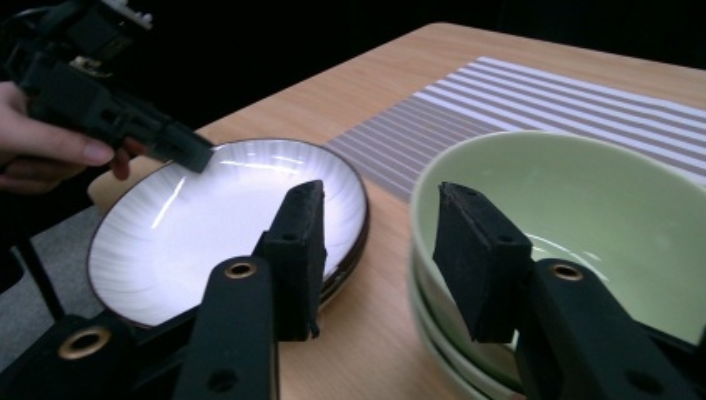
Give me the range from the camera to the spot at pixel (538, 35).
139.9 cm, roughly.

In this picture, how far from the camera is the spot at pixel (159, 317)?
The depth is 20.6 cm.

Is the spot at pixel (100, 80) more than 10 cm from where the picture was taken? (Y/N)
Y

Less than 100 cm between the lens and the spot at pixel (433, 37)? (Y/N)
Y

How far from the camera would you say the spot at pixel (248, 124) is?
43.6 cm, roughly.

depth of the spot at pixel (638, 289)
17.1 cm from the camera.

